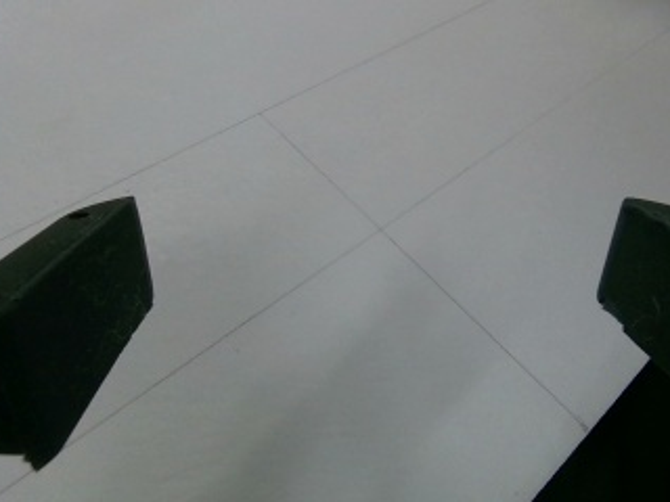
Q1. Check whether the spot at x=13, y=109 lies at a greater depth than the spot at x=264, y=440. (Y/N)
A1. Y

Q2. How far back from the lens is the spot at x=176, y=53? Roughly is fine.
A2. 26 cm

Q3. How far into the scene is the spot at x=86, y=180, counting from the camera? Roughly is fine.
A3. 21 cm

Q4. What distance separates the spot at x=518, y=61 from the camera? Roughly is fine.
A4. 27 cm

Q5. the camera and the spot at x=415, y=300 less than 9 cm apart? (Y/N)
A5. N

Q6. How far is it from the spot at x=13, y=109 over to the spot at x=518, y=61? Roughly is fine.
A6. 28 cm

